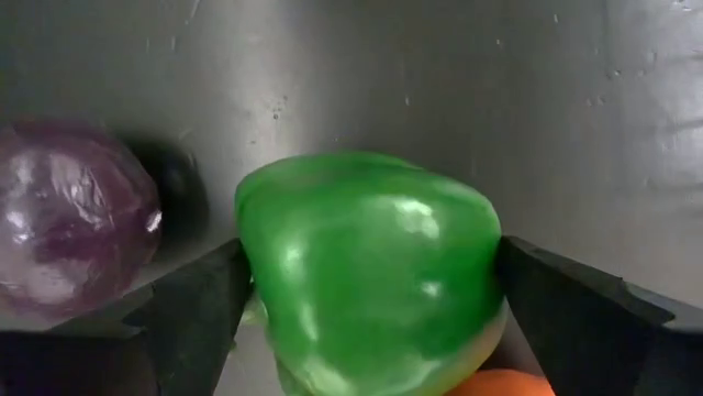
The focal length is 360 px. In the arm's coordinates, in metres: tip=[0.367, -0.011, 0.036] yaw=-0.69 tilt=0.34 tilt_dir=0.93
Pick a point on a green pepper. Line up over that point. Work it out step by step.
Green pepper: at (369, 234)
Spot straight below the gripper: (384, 257)
Offset right in the picture ≈ -0.005 m
Offset up in the picture ≈ 0.010 m
Picture right, in the arm's axes = (cos(yaw), sin(yaw)) = (cos(-0.69), sin(-0.69)) = (0.771, -0.637)
Picture up, in the arm's axes = (-sin(yaw), cos(yaw)) = (0.637, 0.771)
Move = offset right × picture right + offset up × picture up = -0.005 × (0.771, -0.637) + 0.010 × (0.637, 0.771) = (0.003, 0.011) m
Target = tip + move = (0.367, -0.011) + (0.003, 0.011) = (0.370, 0.000) m
Length of the move = √(0.003² + 0.011²) = 0.011 m
Lined up to begin with (within 0.02 m)? 0.011 < 0.02, so yes
